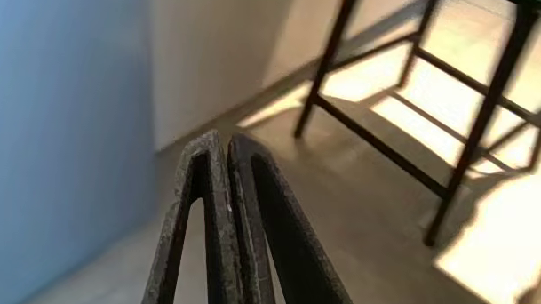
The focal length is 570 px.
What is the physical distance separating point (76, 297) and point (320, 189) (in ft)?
1.881

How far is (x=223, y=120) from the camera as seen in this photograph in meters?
1.345

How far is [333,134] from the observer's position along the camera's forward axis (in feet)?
4.709

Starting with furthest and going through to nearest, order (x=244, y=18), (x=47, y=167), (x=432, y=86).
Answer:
(x=432, y=86) > (x=244, y=18) > (x=47, y=167)

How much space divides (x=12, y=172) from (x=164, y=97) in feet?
1.243

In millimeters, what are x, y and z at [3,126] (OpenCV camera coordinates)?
(-365, -35, 737)

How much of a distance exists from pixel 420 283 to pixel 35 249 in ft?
2.374

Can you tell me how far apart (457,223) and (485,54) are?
2.162 feet

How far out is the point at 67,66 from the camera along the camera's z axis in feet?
2.518

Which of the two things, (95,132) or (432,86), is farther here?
(432,86)

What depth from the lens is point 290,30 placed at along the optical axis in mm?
1327

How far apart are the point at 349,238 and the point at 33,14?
77.7 cm

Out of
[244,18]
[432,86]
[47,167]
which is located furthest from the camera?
[432,86]

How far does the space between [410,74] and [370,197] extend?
1.386ft

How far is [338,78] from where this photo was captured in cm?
158.7

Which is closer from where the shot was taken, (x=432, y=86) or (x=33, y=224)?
(x=33, y=224)

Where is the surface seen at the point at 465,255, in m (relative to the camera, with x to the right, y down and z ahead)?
(0.380, 0.209, 1.216)

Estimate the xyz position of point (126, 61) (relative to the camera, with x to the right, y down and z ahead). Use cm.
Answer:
(-22.2, -13.8, 85.6)

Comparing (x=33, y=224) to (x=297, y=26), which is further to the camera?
(x=297, y=26)

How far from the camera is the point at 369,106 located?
1520mm

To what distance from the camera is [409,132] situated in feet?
4.826

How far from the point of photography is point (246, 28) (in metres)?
1.187

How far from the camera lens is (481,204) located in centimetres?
132.2
